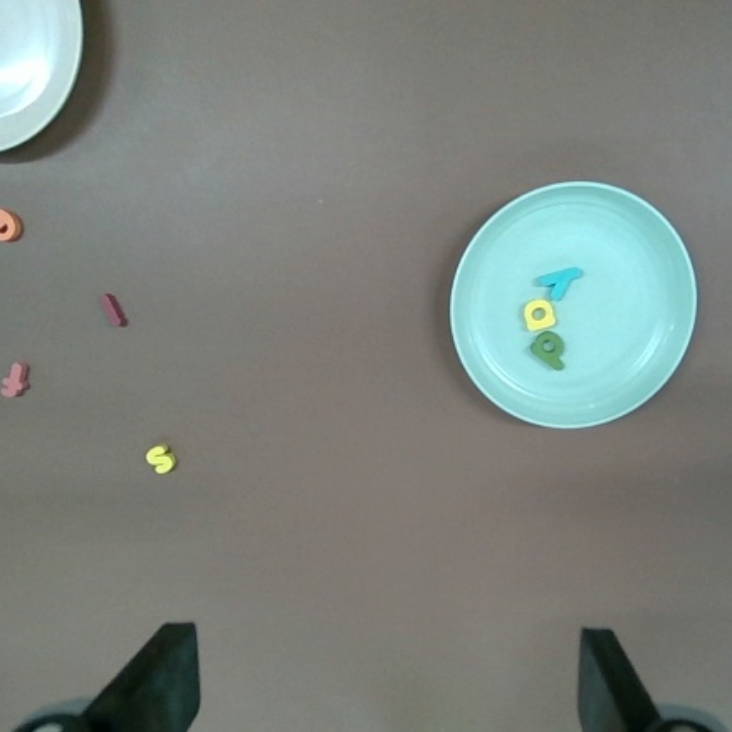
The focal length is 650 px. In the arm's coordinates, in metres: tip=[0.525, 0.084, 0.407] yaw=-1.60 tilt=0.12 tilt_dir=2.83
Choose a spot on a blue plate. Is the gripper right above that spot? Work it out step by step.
Blue plate: at (585, 370)
Where the gripper would land: (435, 366)
Error right in the image ~ 0.129 m
Error up in the image ~ -0.003 m
Image right, in the arm's axes = (cos(yaw), sin(yaw)) = (cos(-1.60), sin(-1.60)) = (-0.029, -1.000)
Image up, in the arm's axes = (-sin(yaw), cos(yaw)) = (1.000, -0.029)
Move = error right * image right + error up * image up = 0.129 * (-0.029, -1.000) + (-0.003) * (1.000, -0.029) = (-0.007, -0.129) m
Target = tip + move = (0.525, 0.084) + (-0.007, -0.129) = (0.518, -0.045) m
Length of the move = sqrt((-0.007)**2 + (-0.129)**2) = 0.129 m
Lined up (within 0.02 m)? 0.129 >= 0.02, so no
